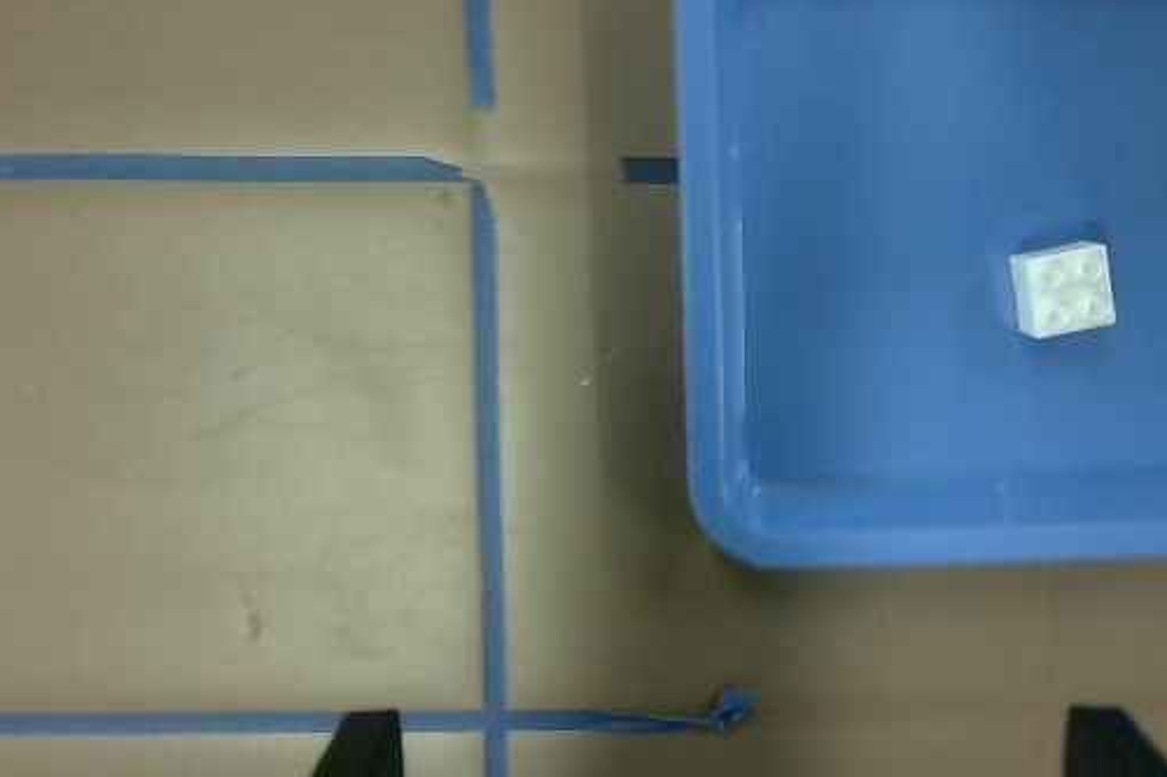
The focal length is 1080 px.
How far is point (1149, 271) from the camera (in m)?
0.447
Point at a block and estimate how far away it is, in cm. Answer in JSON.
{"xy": [1060, 283], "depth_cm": 42.6}
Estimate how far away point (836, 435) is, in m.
0.455
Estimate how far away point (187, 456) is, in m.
0.452
